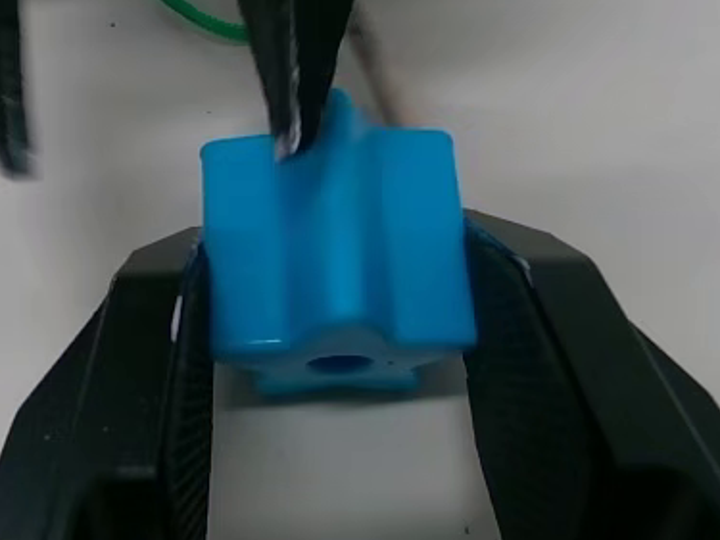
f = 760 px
### Along the viewing direction, how far away is point (150, 343)?
2.6 inches

### i need the depth for point (344, 139)
3.4 inches

### Estimate the camera's range to the sky blue block at pixel (336, 243).
3.1 inches

### Tell me the distance from the viewpoint to point (131, 229).
4.0 inches

### From this vantage point, how far off is point (298, 195)?
3.3 inches

### Estimate how far from the lens point (360, 502) is.
3.6 inches

### Camera distance of point (517, 56)?
4.6 inches

### If I'm looking through this camera, how far away is point (548, 304)?
2.8 inches

